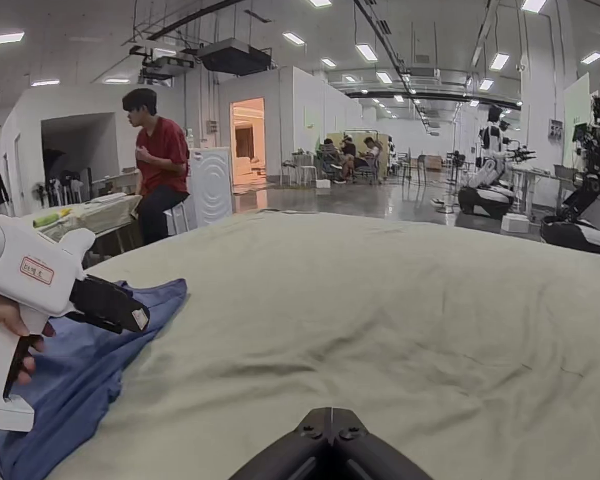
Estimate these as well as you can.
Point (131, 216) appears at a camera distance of 5 ft.
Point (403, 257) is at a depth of 2 ft.
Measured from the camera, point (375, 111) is 25 ft away.
